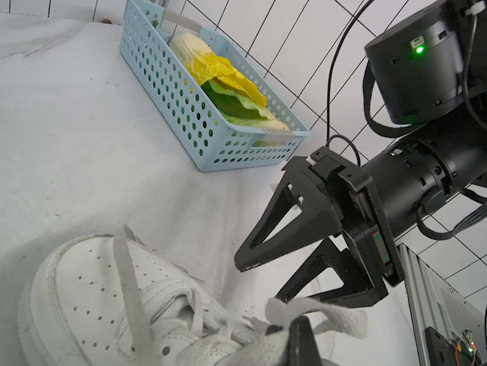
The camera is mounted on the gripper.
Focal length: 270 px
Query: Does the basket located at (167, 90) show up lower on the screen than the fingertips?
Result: No
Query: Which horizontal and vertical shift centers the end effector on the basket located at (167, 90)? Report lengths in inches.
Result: Left by 5.6 inches, then up by 1.1 inches
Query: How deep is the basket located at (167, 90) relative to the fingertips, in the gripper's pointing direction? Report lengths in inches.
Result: ~12.3 inches
